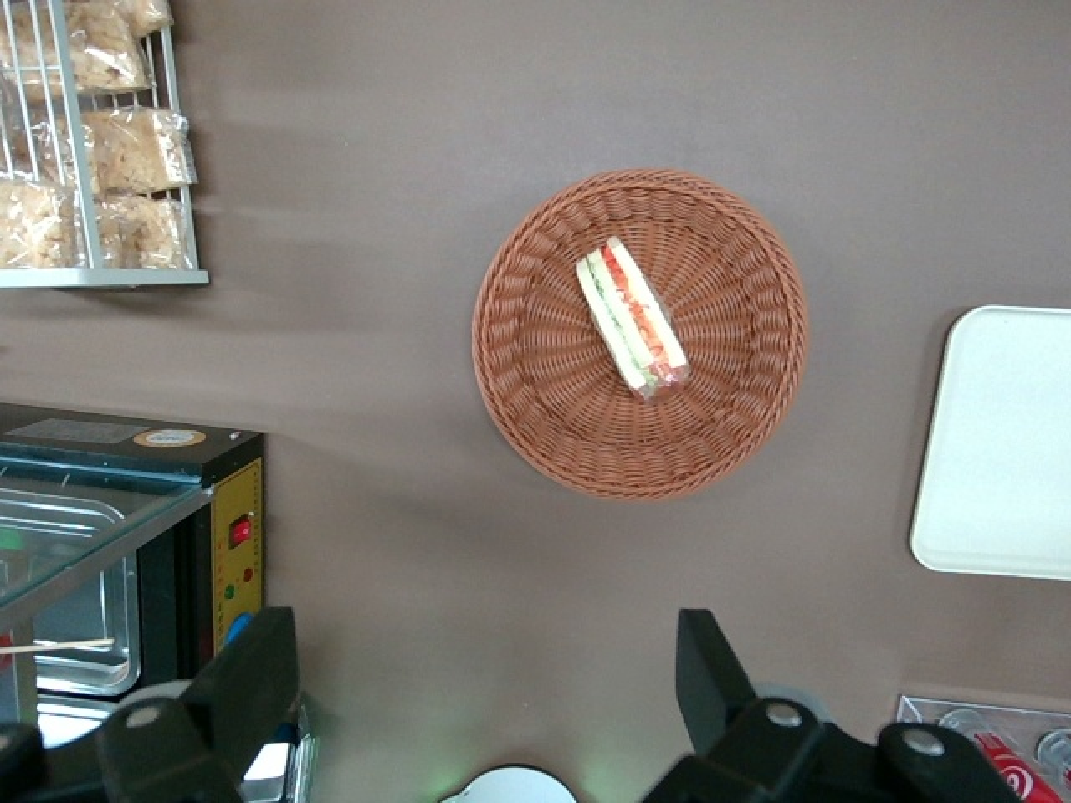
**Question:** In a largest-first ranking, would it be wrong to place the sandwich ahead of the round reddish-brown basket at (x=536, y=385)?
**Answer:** Yes

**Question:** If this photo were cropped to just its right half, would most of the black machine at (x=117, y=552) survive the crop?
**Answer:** No

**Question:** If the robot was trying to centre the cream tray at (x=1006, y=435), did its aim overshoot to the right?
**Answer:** No

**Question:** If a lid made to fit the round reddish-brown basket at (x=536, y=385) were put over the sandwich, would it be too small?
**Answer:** No

